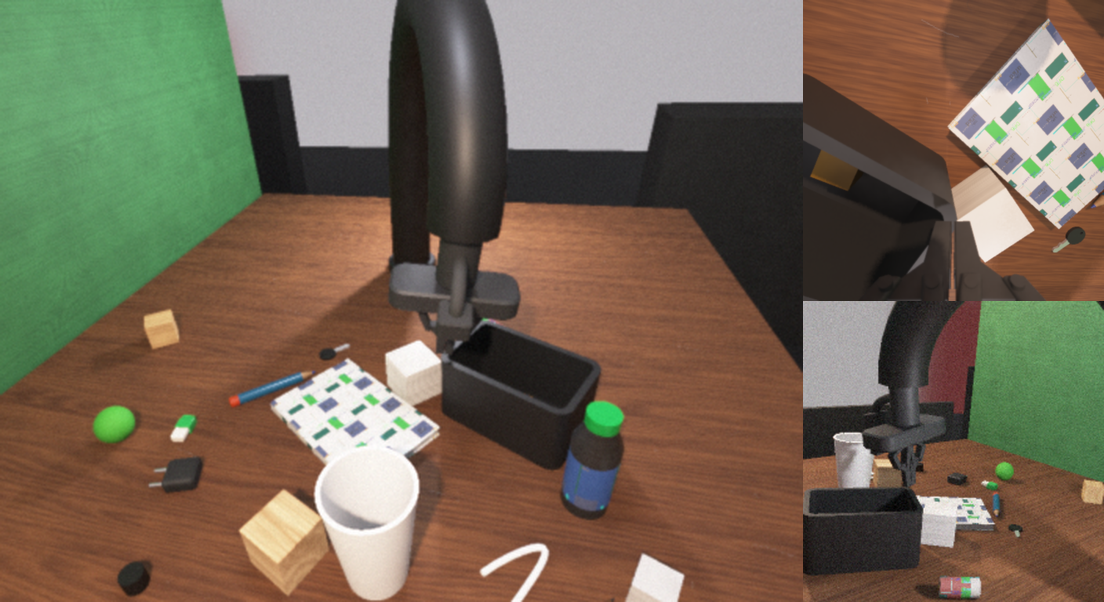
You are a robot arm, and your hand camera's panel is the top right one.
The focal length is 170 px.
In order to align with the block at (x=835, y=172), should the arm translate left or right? left
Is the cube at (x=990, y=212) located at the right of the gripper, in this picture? yes
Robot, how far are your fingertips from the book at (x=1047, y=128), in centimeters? 13.4 centimeters.
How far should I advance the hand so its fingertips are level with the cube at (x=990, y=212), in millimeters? Around 43 millimeters to go.
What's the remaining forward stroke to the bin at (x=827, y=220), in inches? About 2.0 inches.
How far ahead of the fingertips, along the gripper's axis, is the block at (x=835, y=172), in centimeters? Roughly 4.7 centimeters.
